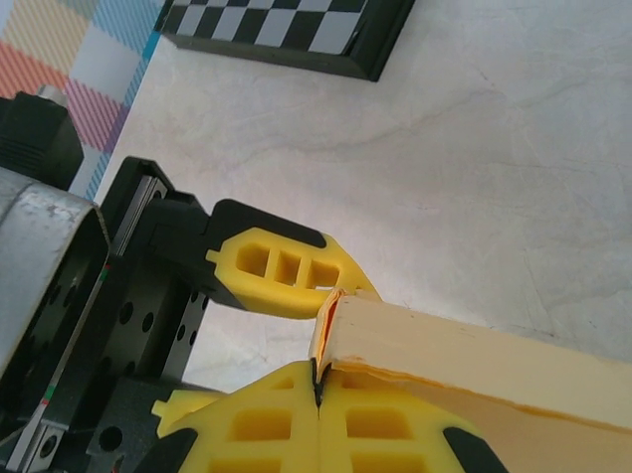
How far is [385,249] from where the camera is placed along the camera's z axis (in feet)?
1.068

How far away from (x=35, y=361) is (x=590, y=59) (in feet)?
1.149

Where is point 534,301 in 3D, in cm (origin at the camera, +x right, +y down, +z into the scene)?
(14.6, 4.3, 26.0)

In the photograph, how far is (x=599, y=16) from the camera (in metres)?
0.276

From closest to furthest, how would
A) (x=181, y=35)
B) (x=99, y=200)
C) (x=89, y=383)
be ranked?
(x=89, y=383) → (x=181, y=35) → (x=99, y=200)

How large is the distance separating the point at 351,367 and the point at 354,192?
281 millimetres

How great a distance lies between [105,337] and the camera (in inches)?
4.23

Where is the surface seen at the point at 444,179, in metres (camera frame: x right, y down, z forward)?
(0.102, -0.045, 0.311)

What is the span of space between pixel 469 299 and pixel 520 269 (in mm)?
40

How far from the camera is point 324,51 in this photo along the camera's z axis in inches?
13.94

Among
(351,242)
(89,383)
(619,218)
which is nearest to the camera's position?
(89,383)

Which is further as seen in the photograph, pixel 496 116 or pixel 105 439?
pixel 496 116

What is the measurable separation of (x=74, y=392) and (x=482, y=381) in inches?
4.07

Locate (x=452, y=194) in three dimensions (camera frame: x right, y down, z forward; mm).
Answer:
(106, -33, 306)

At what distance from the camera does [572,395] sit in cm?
9.3

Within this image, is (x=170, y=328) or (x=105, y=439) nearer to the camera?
(x=105, y=439)

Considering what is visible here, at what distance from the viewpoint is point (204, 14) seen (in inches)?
18.74

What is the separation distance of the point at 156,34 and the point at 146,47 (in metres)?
0.027

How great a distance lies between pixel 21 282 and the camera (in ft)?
0.185

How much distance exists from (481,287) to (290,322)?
0.555 feet

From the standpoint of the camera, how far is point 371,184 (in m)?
0.346

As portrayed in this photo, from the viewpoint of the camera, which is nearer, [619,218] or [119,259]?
[119,259]

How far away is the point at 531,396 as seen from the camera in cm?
8.9
